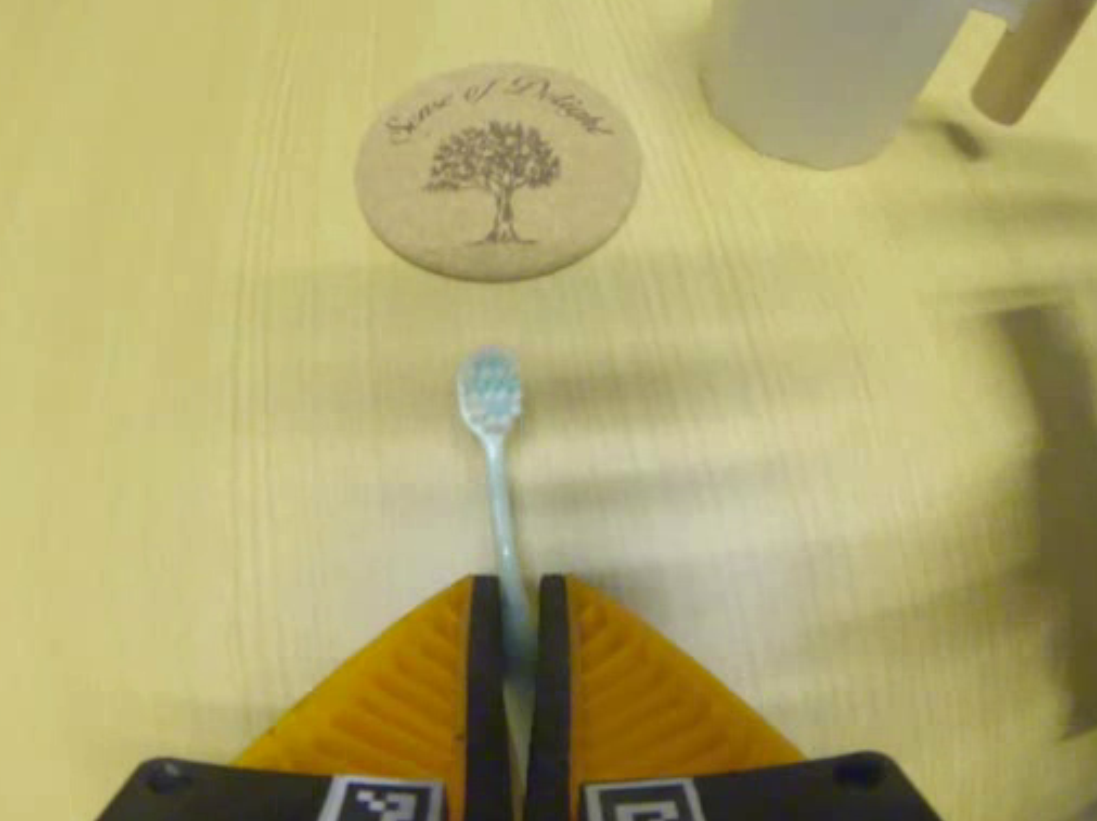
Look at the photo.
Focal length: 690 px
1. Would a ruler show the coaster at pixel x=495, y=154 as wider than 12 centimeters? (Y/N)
N
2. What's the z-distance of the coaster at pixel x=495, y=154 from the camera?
Approx. 22.2 centimeters
